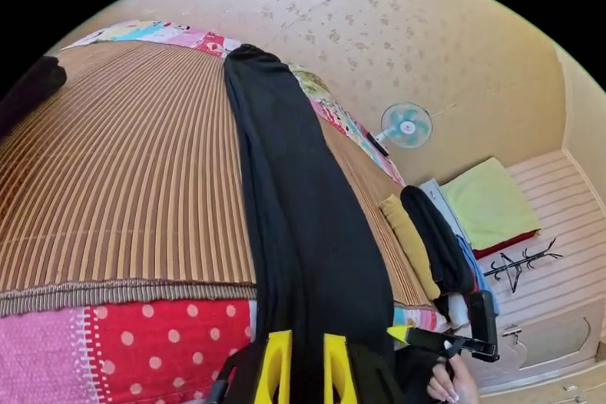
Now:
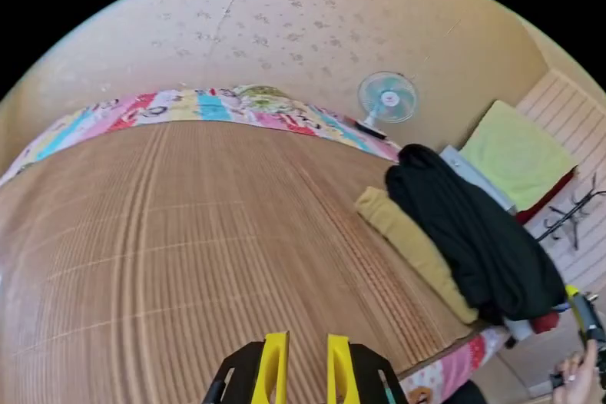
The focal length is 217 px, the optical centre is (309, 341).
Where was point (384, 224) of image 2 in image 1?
[396, 222]
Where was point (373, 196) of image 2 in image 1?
[394, 201]
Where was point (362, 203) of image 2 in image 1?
[386, 203]
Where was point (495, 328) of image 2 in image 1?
[445, 317]
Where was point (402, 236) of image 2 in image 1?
[404, 234]
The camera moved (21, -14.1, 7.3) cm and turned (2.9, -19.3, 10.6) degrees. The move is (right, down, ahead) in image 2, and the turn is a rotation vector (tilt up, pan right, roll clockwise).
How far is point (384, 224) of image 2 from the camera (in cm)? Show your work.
Match in image 1: (396, 222)
Lens distortion: too large to triangulate
Depth ≈ 41.2 cm
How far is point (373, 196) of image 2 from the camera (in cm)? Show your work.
Match in image 1: (394, 201)
Lens distortion: too large to triangulate
Depth ≈ 40.6 cm
